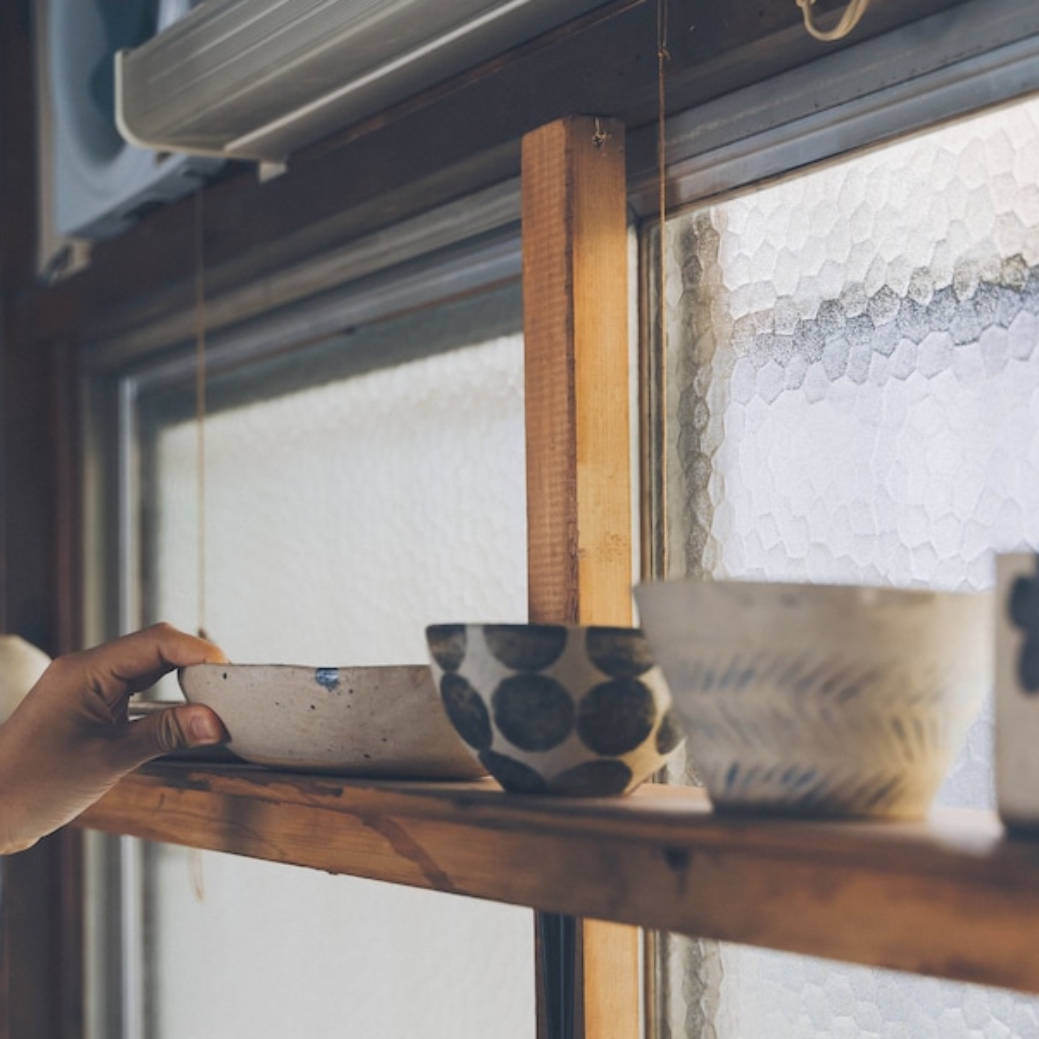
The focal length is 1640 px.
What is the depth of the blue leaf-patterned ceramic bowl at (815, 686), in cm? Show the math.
Edges: (639, 625), (991, 641)
True span ≈ 16.1 cm
Span in the image = √((991 − 639)² + (641 − 625)²) = 352 px
Depth = focal length × true span / span in the image = 1640 × 16.1 / 352 = 75.0 cm
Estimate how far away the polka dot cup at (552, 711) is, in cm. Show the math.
Edges: (443, 710), (671, 710)
True span ≈ 12.4 cm
Span in the image = 671 − 443 = 228 px
Depth = focal length × true span / span in the image = 1640 × 12.4 / 228 = 89.2 cm
